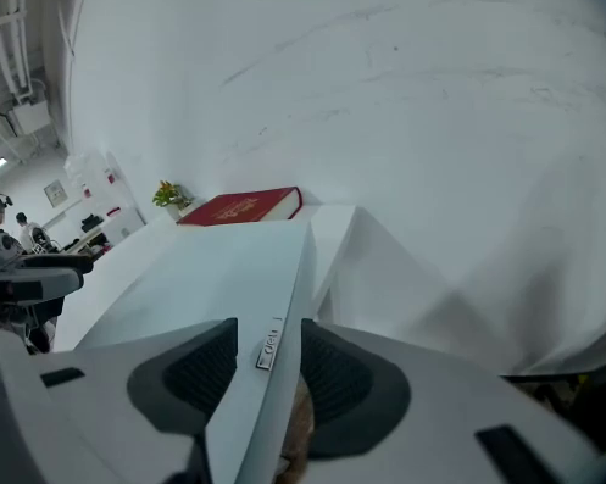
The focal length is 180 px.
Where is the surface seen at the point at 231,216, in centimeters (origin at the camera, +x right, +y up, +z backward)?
(-14.2, 5.0, -34.4)

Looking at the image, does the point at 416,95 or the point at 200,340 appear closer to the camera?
the point at 200,340

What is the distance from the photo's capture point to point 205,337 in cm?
7.8

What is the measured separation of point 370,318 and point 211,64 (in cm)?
79.2

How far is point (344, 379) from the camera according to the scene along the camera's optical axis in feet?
0.237

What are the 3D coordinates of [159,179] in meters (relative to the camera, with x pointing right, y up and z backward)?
(-0.625, 0.271, -0.627)

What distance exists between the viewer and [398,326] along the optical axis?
0.514 m

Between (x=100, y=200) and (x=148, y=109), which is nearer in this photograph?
(x=148, y=109)

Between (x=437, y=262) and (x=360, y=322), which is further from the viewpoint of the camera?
(x=360, y=322)

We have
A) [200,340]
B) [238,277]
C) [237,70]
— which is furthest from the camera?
[237,70]

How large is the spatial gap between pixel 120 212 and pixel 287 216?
1333 millimetres

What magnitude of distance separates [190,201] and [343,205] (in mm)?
493

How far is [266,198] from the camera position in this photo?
37.5 cm

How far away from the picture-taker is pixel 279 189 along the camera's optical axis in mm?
396

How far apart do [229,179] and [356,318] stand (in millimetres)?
572

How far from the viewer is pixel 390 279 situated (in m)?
0.435

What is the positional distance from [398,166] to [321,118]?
0.154 m

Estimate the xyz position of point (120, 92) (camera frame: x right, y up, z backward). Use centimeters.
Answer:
(-72.9, 62.3, -38.1)

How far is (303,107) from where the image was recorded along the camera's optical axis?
28.2cm

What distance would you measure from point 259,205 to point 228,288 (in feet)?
0.783

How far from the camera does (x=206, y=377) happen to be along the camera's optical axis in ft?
0.228

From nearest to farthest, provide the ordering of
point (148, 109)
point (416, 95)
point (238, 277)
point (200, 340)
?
point (200, 340)
point (238, 277)
point (416, 95)
point (148, 109)

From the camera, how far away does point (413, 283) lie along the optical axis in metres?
0.411
